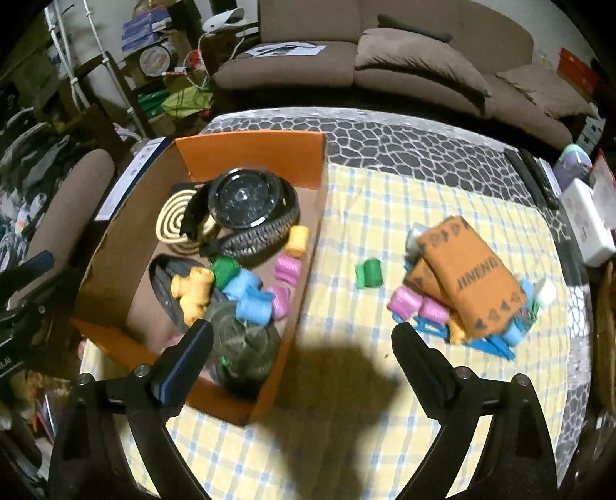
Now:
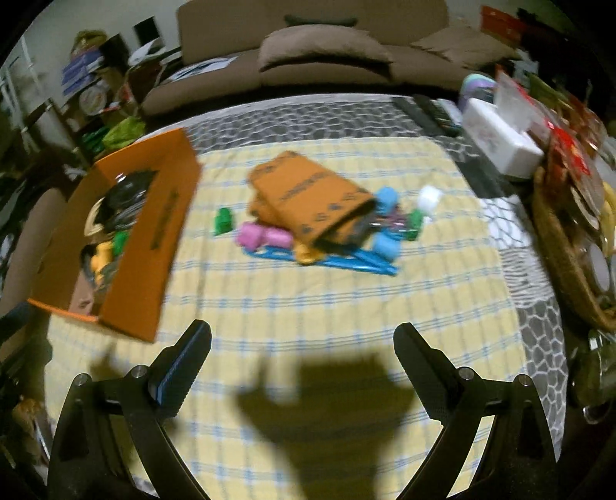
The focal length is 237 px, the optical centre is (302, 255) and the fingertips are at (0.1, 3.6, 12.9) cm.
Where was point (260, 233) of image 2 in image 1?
[420, 305]
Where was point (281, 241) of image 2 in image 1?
[438, 317]
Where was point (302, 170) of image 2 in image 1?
[476, 250]
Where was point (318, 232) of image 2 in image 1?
[491, 332]
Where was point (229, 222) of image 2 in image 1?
[380, 280]
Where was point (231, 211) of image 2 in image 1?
[380, 264]
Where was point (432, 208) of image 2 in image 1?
[547, 301]
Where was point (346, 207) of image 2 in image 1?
[513, 309]
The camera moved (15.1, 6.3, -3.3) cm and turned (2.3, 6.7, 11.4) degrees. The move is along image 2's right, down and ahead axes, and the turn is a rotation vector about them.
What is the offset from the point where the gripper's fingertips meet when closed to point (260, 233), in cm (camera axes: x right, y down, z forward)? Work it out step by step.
Same point in image 1: (420, 305)
Lens distortion: too large to triangulate
Estimated depth ≈ 26.5 cm
Right of the camera = (x - centre x) * depth / focal length = (260 - 302) * 26.5 / 237 = -4.7 cm
Down from the camera = (y - centre y) * depth / focal length = (233 - 255) * 26.5 / 237 = -2.5 cm
From the fingertips = (right, down, depth) - fingertips = (-4.7, -2.5, 26.5) - (0.1, 3.6, 12.9) = (-4.8, -6.1, 13.6) cm
Between the fingers? no
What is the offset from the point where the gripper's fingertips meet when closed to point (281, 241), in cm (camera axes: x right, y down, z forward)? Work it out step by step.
Same point in image 1: (438, 317)
Lens distortion: too large to triangulate
Estimated depth ≈ 26.0 cm
Right of the camera = (x - centre x) * depth / focal length = (281 - 302) * 26.0 / 237 = -2.3 cm
Down from the camera = (y - centre y) * depth / focal length = (241 - 255) * 26.0 / 237 = -1.5 cm
From the fingertips = (right, down, depth) - fingertips = (-2.3, -1.5, 26.0) - (0.1, 3.6, 12.9) = (-2.4, -5.1, 13.1) cm
Between the fingers? no
